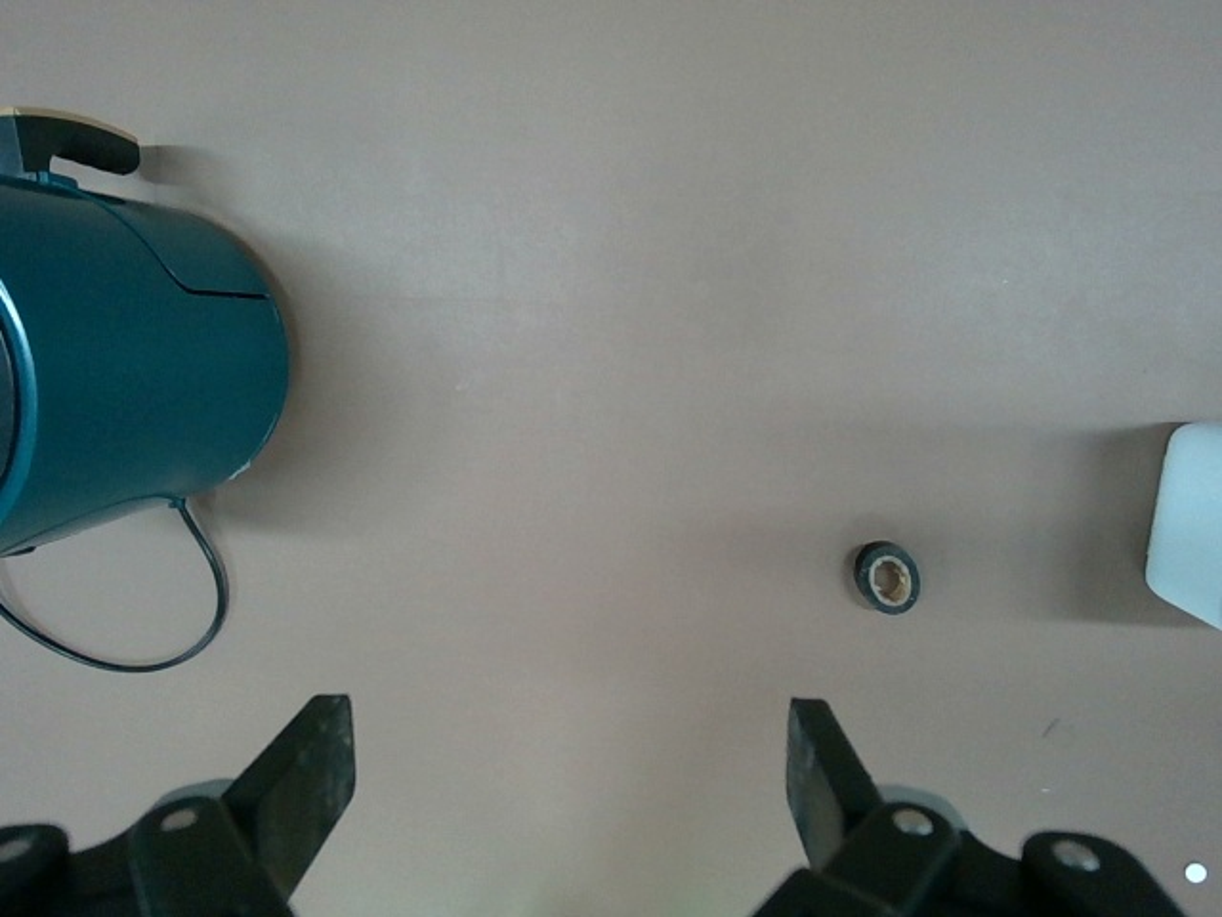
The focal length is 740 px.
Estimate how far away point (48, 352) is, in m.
0.36
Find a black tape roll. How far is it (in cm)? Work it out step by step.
Position in the image: (884, 568)
Edges: (861, 550), (913, 602)
Apparent span = sqrt((913 - 861)^2 + (602 - 550)^2) = 74 px
Actual span: about 5.9 cm
Distance = focal length * actual span / apparent span = 740 * 5.9 / 74 = 59.0 cm
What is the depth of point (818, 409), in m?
0.58
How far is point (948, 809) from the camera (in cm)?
63.3
